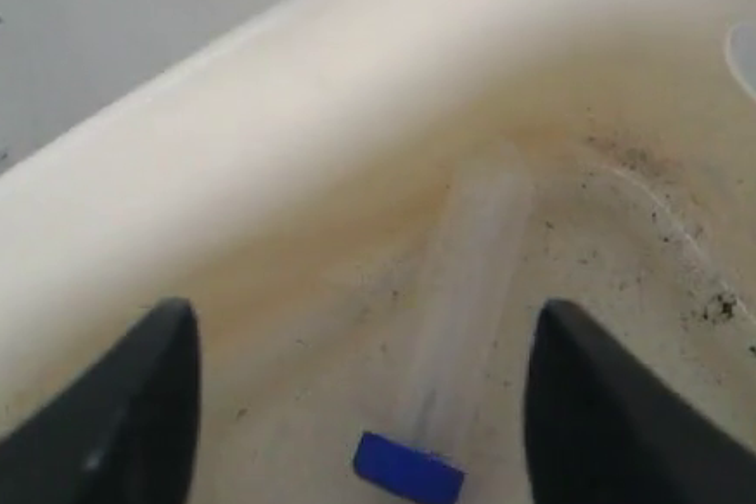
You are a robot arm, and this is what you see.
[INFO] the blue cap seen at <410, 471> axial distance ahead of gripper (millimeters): 121
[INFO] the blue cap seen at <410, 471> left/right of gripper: right
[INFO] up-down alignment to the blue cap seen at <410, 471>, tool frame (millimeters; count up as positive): -129
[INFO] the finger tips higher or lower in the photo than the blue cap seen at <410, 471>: higher
